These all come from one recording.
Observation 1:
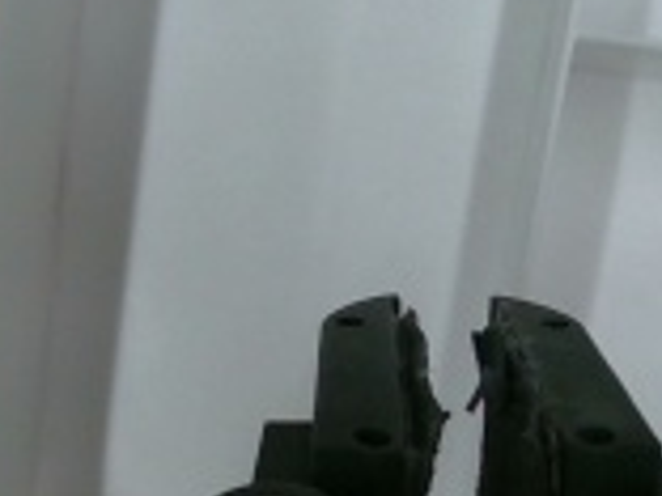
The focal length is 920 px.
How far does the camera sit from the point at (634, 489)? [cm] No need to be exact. Approx. 7 cm.
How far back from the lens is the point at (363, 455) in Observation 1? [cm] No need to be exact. Approx. 8 cm.
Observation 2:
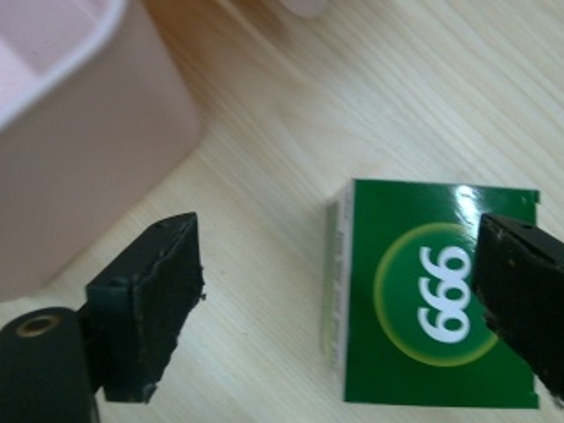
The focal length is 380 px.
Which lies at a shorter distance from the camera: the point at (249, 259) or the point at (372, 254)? The point at (372, 254).
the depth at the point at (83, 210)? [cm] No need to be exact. Approx. 18 cm.
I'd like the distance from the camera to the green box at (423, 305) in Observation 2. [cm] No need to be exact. Approx. 14 cm.
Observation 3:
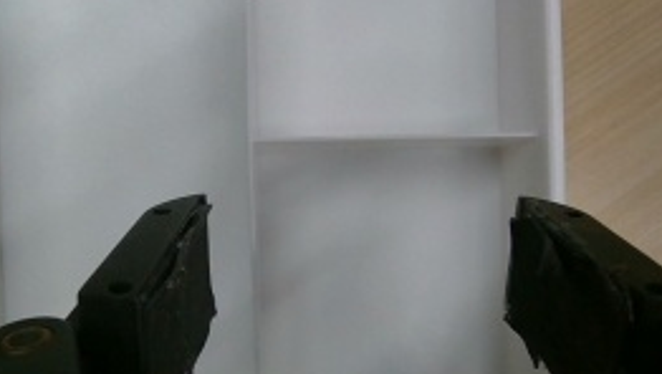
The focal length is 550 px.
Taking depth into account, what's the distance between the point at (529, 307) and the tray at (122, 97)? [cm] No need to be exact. Approx. 13 cm.
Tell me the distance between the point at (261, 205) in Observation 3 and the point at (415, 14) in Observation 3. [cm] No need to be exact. Approx. 7 cm.
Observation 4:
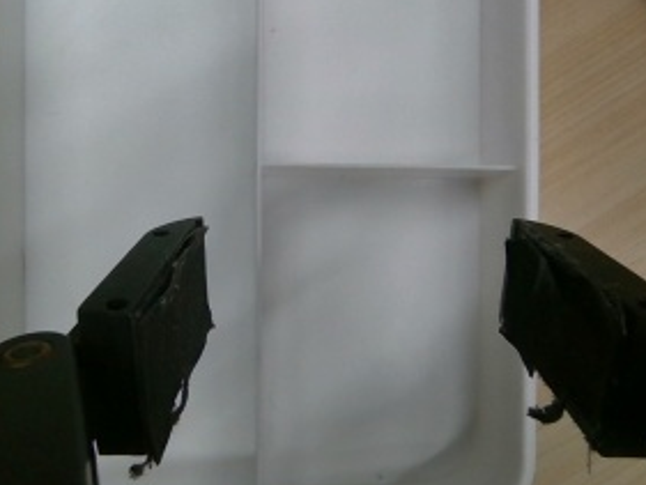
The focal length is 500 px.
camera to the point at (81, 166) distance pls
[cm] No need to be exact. Approx. 16 cm.
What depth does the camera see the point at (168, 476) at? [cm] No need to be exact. Approx. 16 cm.
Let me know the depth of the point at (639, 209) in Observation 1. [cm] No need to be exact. Approx. 15 cm.
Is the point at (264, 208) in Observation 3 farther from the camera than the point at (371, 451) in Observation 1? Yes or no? Yes.
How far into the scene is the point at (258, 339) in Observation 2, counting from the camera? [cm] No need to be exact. Approx. 22 cm.
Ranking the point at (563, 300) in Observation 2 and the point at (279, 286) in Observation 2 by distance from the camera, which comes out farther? The point at (279, 286) in Observation 2.
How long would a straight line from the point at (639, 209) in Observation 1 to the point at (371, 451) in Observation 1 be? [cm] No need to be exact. Approx. 9 cm.
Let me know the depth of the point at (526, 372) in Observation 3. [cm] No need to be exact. Approx. 16 cm.
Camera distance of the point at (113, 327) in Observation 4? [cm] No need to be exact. Approx. 7 cm.
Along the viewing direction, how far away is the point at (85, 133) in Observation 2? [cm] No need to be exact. Approx. 13 cm.
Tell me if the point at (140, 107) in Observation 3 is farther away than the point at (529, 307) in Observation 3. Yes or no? Yes.
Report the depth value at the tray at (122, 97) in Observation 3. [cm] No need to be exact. Approx. 16 cm.
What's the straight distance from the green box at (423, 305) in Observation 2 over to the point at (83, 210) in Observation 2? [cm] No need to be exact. Approx. 15 cm.
